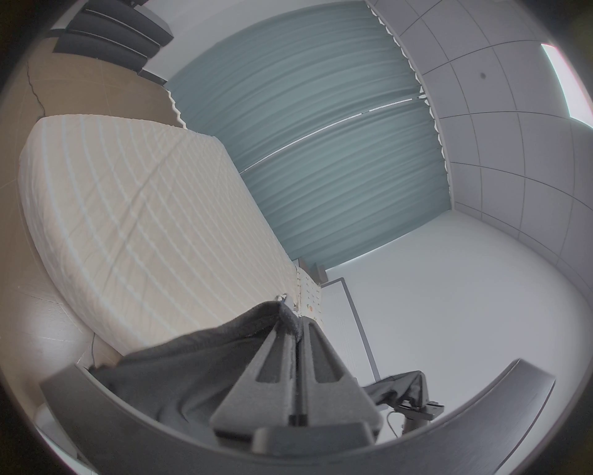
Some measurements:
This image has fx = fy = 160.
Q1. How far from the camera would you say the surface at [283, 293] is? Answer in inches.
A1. 47.3 inches.

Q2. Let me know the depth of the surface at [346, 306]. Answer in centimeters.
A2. 156.3 centimeters.

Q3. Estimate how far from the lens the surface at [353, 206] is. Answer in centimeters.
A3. 190.4 centimeters.

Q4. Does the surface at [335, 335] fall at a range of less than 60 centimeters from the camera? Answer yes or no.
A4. No.

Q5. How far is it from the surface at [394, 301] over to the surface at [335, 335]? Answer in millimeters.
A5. 649 millimeters.

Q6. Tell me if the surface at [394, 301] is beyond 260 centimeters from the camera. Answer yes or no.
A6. No.

